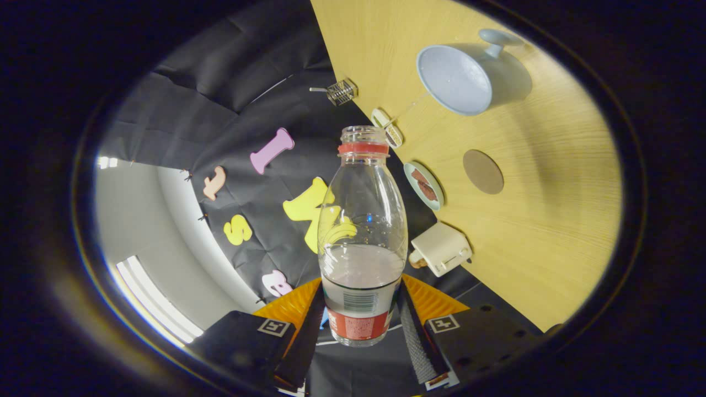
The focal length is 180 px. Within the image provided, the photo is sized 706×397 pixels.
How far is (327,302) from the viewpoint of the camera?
0.12 meters

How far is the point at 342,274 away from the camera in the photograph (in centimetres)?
10.0

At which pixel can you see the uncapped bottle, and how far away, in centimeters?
[362,220], 9.9 centimeters

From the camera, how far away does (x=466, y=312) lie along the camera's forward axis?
0.214 feet

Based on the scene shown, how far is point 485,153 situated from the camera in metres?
0.23

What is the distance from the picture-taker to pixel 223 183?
1016 mm

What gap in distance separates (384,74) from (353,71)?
184 millimetres

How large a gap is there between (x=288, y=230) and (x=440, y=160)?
885mm

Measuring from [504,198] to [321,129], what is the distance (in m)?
0.86

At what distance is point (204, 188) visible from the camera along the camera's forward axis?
1.06 meters

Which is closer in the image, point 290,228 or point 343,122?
point 343,122

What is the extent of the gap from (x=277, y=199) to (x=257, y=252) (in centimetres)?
46.6

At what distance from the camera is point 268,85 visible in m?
0.77

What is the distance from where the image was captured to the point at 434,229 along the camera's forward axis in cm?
61.5

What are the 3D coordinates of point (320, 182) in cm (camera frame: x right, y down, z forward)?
(-19.0, -13.2, 87.8)

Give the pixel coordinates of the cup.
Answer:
(458,80)

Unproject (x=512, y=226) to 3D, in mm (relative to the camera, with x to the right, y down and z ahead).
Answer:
(303, 48, 256)

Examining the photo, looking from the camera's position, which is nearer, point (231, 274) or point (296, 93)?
point (296, 93)

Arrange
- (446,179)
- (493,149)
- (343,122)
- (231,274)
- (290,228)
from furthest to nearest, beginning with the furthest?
(231,274) > (290,228) > (343,122) > (446,179) > (493,149)
